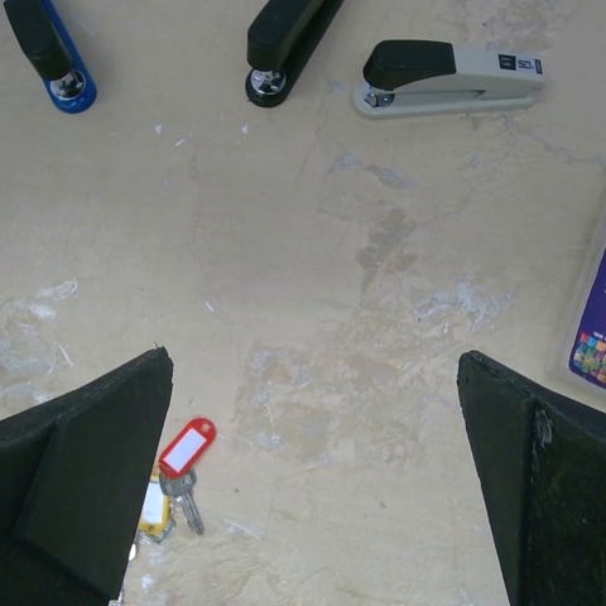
Input: Left or right: where is the grey stapler relative to the jaws?
Output: right
Input: I want to know how far the grey stapler is from the camera.
Output: 37.1 cm
Input: Fingertips to the red tag, what's the distance?
Output: 24.3 cm
